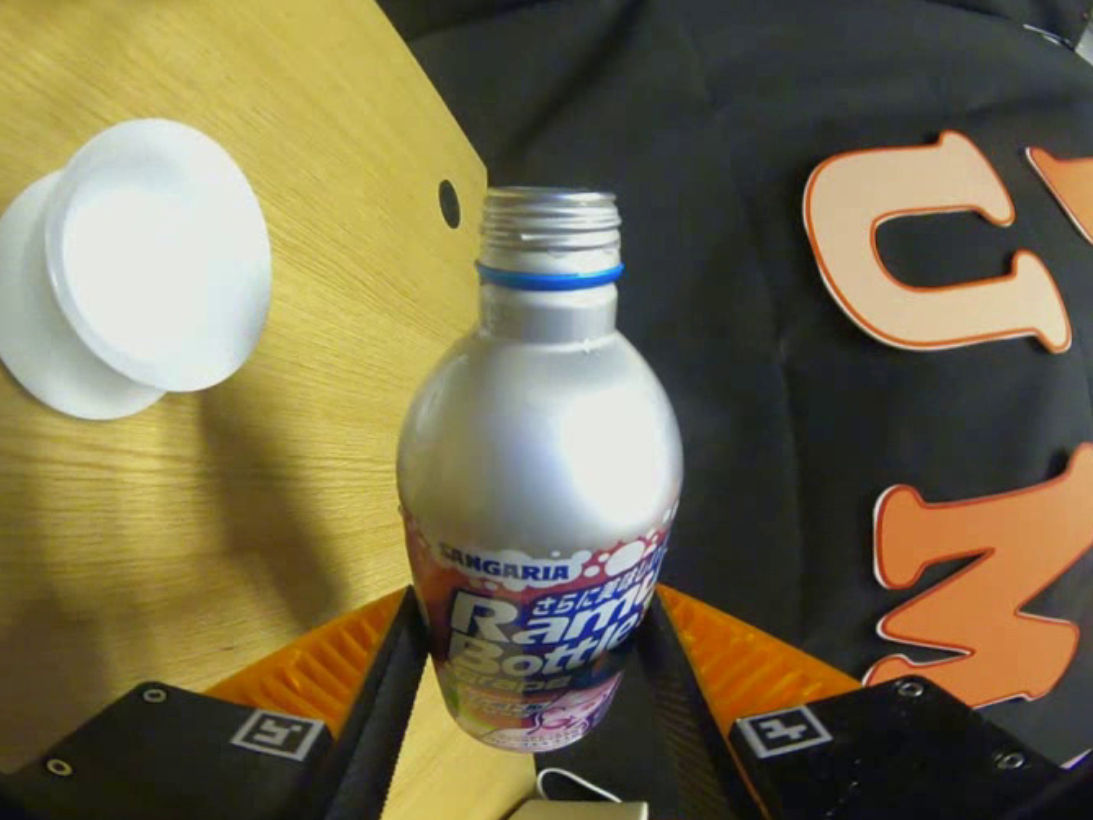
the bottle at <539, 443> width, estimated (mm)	56
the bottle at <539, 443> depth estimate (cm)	9.1
